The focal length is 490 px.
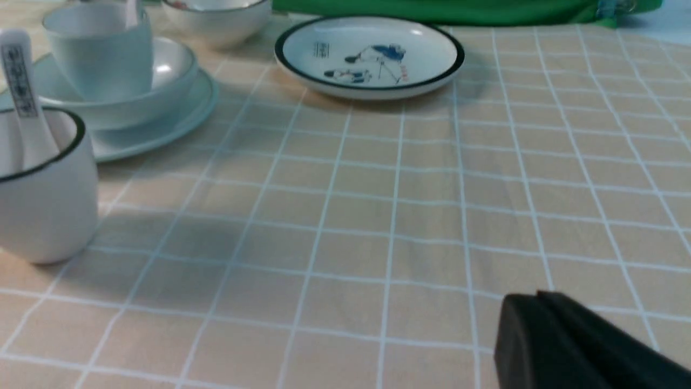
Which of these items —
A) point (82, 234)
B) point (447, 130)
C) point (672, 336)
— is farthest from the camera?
point (447, 130)

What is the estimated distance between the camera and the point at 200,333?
0.862ft

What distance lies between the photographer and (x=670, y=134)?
0.424m

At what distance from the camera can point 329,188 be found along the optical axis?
35.8cm

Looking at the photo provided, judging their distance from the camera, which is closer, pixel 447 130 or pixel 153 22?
pixel 447 130

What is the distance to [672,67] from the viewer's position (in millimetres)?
520

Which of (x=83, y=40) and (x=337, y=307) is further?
(x=83, y=40)

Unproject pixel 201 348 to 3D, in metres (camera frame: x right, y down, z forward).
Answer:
(-0.080, 0.075, 0.255)

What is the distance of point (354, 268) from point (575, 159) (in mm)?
213

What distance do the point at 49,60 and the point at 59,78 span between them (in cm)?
1.7

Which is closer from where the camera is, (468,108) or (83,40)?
(83,40)

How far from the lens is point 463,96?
0.467 meters

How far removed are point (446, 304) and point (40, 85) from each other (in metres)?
0.356

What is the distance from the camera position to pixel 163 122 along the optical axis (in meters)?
0.385

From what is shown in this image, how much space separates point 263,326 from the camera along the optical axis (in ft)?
0.875

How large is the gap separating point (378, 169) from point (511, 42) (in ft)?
0.952

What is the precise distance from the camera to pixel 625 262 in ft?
1.014

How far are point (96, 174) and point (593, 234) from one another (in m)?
0.316

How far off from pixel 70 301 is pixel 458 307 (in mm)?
218

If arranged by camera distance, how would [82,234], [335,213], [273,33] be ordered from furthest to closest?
[273,33]
[335,213]
[82,234]

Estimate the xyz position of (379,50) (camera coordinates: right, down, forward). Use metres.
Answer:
(0.026, -0.165, 0.527)

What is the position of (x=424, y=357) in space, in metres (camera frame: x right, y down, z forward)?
(0.036, 0.080, 0.254)

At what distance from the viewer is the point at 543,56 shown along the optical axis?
0.535 metres
